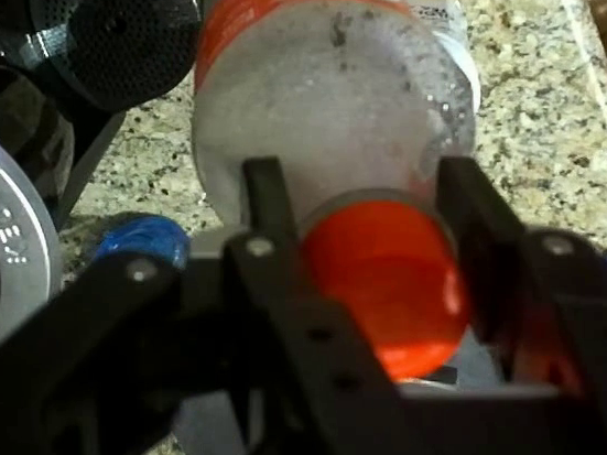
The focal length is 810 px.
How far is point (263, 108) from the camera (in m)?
0.180
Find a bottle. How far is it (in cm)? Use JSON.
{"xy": [334, 93], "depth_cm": 17.6}
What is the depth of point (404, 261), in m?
0.141
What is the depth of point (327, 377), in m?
0.090
